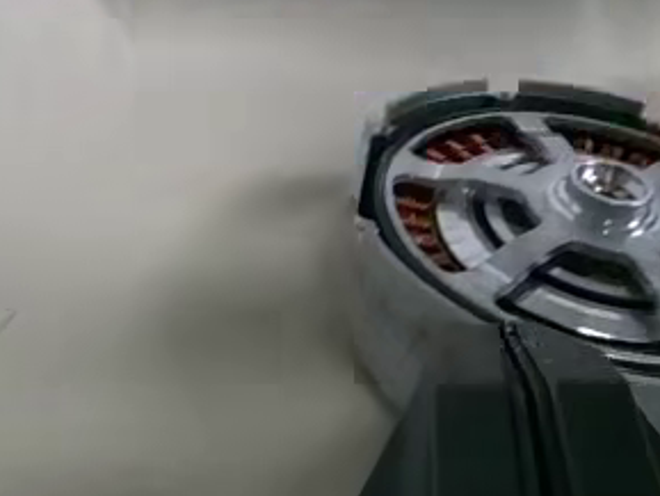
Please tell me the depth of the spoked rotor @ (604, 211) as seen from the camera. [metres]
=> 0.136 m
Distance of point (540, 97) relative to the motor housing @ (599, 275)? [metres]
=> 0.048 m
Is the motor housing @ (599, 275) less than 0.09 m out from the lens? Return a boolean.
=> false
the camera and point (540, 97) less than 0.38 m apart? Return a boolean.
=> true
